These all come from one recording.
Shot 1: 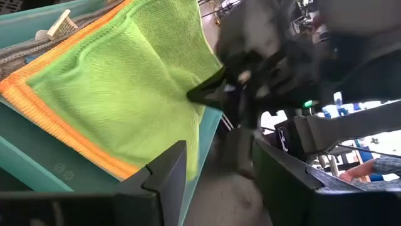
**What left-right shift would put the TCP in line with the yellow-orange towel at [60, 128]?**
10.7 centimetres left

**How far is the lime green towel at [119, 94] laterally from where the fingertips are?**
8.1 centimetres left

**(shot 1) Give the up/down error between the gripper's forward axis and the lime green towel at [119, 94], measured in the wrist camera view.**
1.3 centimetres up

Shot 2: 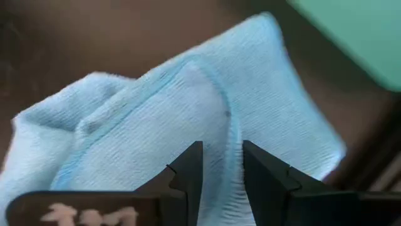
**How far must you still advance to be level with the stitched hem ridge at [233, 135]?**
0.7 centimetres

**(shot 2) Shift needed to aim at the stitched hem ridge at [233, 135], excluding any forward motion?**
0.8 centimetres right and 0.4 centimetres up

